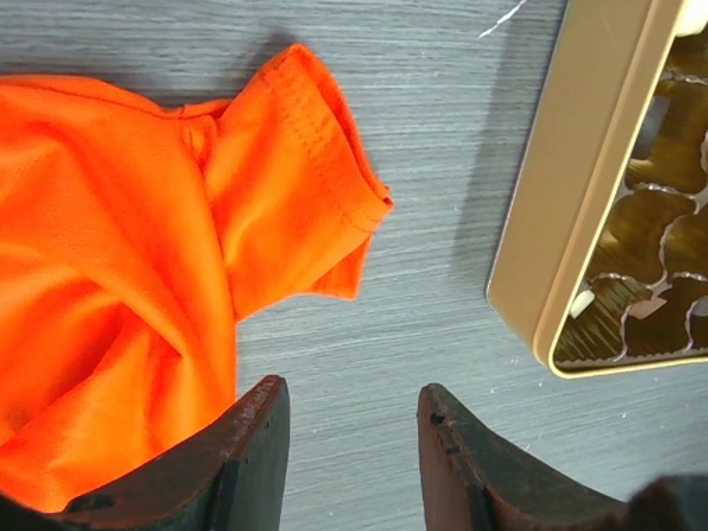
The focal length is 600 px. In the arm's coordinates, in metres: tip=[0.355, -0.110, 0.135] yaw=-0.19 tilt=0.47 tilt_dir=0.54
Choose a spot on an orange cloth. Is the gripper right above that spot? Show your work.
Orange cloth: pixel (38, 230)
Spot straight below the gripper: (262, 232)
Gap right in the picture ≈ -0.074 m
Gap up in the picture ≈ 0.014 m
Picture right, in the arm's axes = (cos(yaw), sin(yaw)) = (cos(-0.19), sin(-0.19)) = (0.982, -0.189)
Picture up, in the arm's axes = (-sin(yaw), cos(yaw)) = (0.189, 0.982)
Move = gap right × picture right + gap up × picture up = -0.074 × (0.982, -0.189) + 0.014 × (0.189, 0.982) = (-0.070, 0.028) m
Goal = tip + move = (0.355, -0.110) + (-0.070, 0.028) = (0.285, -0.082) m
Distance to move = √((-0.070)² + 0.028²) = 0.075 m
Lined up (within 0.02 m)? 0.075 ≥ 0.02, so no
